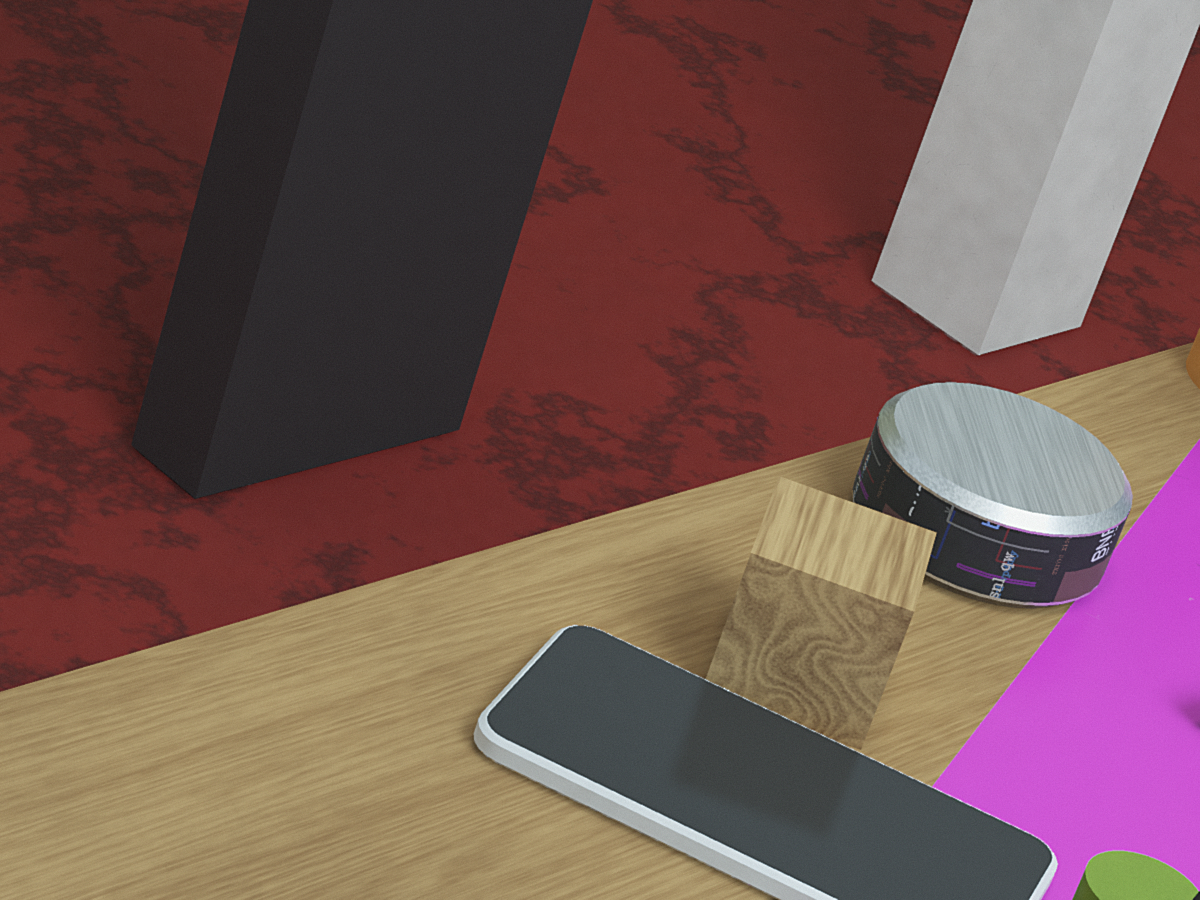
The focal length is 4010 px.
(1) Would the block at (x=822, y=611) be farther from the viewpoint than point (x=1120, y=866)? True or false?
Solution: True
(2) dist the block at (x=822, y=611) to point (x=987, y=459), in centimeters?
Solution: About 14 centimetres apart.
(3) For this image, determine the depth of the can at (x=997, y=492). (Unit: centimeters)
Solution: The camera is 125 centimetres from the can at (x=997, y=492).
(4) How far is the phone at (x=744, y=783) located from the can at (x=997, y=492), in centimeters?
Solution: I'd say 17 centimetres.
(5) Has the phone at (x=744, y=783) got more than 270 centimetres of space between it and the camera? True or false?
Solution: False
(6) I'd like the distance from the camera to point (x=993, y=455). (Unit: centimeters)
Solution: Looks like 127 centimetres.
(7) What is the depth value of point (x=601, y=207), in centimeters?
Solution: 305 centimetres, roughly.
